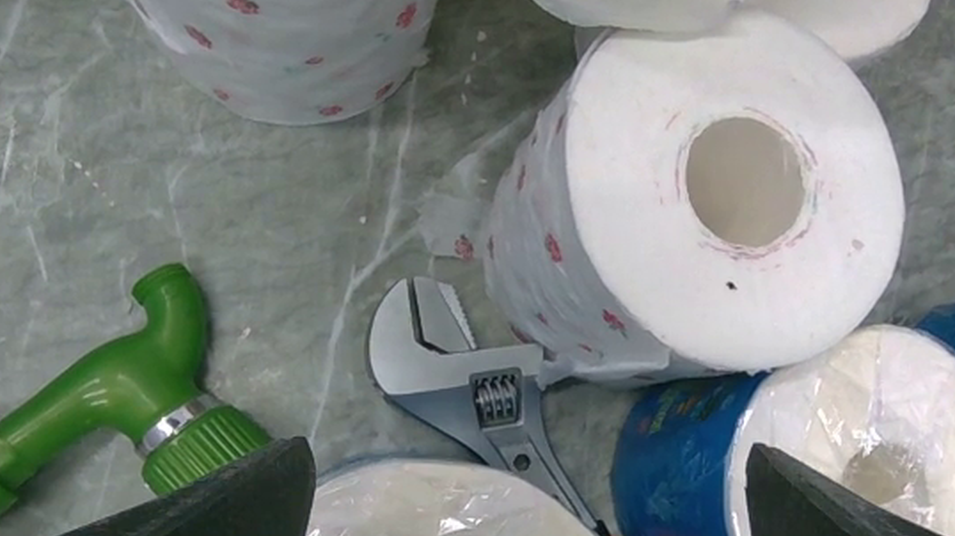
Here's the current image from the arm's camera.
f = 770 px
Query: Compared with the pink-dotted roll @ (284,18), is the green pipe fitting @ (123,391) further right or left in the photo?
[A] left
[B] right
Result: A
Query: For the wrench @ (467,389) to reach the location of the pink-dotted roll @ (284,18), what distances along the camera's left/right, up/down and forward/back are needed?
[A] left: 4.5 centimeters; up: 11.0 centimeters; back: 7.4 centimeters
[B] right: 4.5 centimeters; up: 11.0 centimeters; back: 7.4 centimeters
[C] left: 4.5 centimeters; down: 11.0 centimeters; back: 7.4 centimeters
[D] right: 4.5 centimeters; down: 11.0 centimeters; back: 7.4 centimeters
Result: A
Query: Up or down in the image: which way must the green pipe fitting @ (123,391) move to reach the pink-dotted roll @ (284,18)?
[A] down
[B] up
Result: B
